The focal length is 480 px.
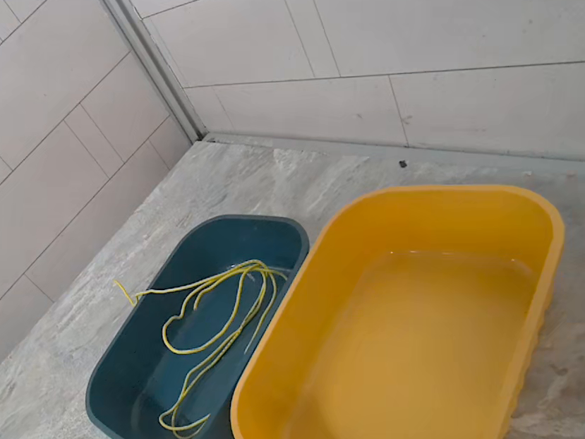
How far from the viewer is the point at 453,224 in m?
0.432

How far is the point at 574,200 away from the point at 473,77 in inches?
5.21

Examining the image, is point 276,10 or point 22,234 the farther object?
point 22,234

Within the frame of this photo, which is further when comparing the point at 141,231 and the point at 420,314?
the point at 141,231

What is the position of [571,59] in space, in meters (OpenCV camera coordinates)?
(0.199, -0.109, 0.453)

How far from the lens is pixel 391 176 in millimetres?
556

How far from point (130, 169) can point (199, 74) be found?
0.190 metres

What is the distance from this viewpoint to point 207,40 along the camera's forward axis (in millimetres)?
694

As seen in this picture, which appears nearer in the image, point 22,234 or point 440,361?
point 440,361

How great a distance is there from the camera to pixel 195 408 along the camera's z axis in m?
0.431

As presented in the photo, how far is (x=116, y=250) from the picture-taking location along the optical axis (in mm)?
695

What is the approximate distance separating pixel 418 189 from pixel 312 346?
0.146 m

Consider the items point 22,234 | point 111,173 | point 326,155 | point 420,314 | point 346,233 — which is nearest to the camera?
point 420,314

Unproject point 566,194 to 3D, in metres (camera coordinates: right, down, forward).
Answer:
(0.205, -0.014, 0.459)

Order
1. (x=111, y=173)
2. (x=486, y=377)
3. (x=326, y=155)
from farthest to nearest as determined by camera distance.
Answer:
(x=111, y=173), (x=326, y=155), (x=486, y=377)

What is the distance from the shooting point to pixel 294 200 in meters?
0.596

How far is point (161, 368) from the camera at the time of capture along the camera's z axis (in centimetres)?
48.0

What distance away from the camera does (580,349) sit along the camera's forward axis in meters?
0.367

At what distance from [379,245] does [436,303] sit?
0.073 metres

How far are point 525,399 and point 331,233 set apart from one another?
174 millimetres

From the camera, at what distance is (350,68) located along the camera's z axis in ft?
1.912

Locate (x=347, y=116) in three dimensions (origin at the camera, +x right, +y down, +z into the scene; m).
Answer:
(0.056, -0.113, 0.638)

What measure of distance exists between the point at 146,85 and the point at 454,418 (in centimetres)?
66.7
